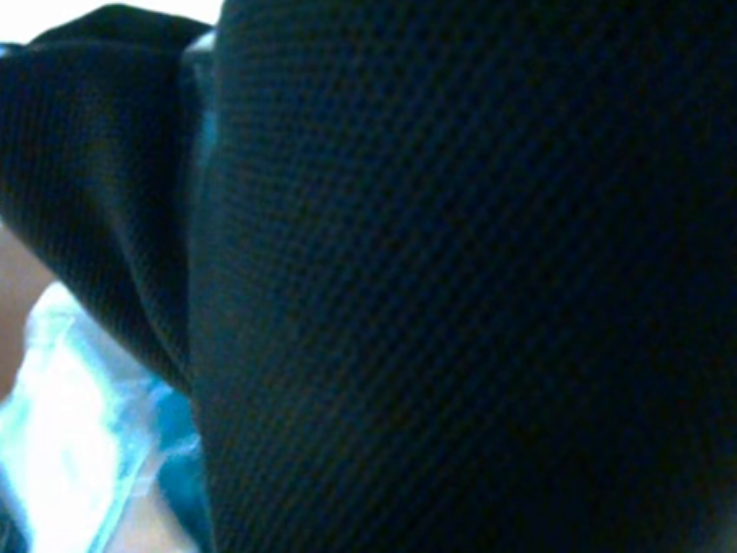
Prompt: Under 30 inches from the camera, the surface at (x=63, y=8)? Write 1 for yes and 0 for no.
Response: 1

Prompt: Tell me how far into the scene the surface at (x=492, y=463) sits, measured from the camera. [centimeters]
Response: Roughly 5.4 centimeters from the viewpoint.

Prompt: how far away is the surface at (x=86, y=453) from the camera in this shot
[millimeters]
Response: The surface at (x=86, y=453) sits about 592 millimeters away.

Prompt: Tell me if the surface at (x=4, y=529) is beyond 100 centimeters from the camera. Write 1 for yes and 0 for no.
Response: 0

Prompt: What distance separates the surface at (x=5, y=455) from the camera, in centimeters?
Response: About 66.6 centimeters.

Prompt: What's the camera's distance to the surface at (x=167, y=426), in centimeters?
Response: That's 47.1 centimeters.

